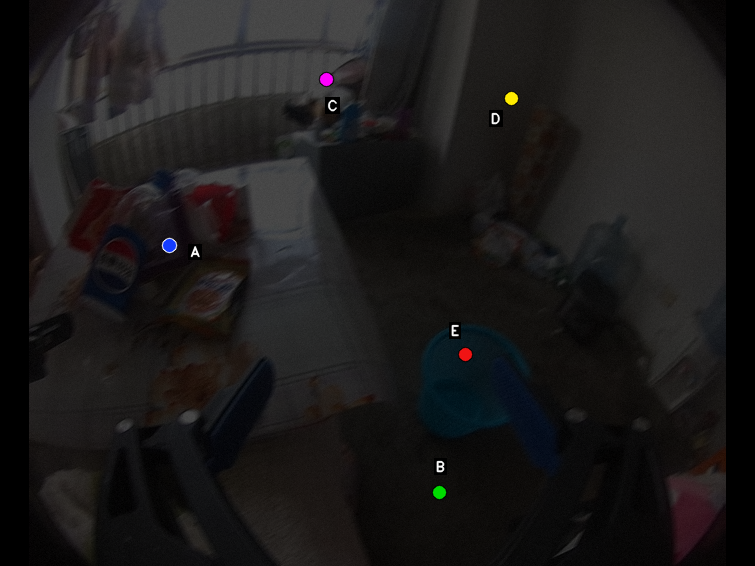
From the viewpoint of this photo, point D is 44.2 in away.
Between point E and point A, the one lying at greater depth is point E.
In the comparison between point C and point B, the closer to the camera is point B.
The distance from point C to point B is 79.8 in.
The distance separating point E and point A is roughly 26.6 in.
